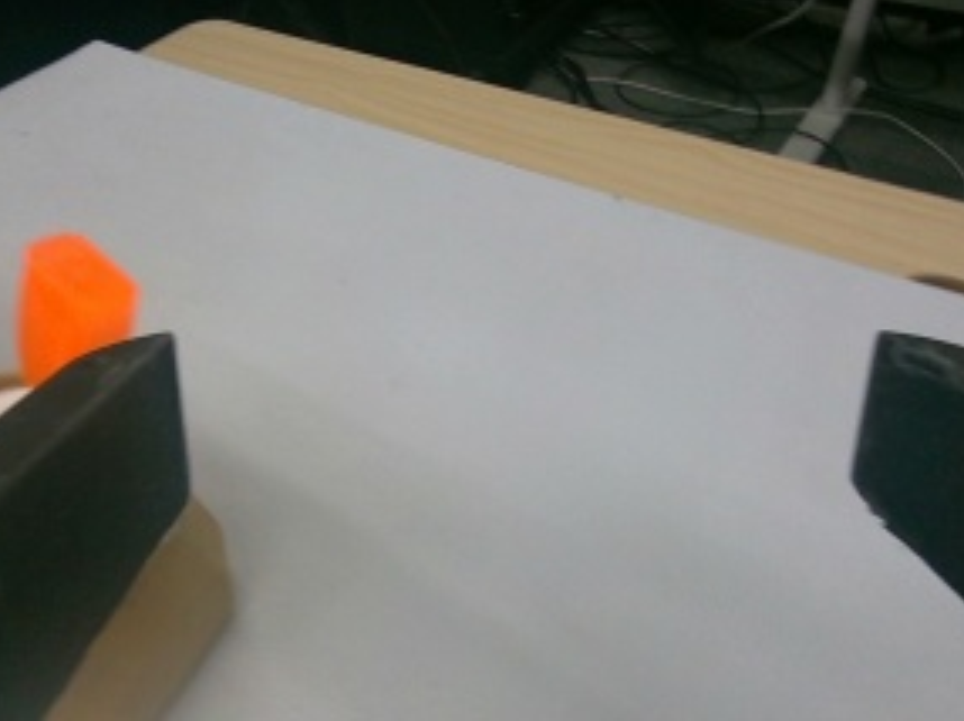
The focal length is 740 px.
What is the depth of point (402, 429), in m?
0.262
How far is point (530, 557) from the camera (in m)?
0.224
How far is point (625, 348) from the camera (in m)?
0.279
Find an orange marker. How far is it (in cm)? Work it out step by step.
Position in the image: (75, 291)
Opposite edges: (21, 309), (133, 309)
Apparent span = 133 - 21 = 112 px
Physical span ~ 2.6 cm
Distance = focal length * physical span / apparent span = 740 * 2.6 / 112 = 17.2 cm
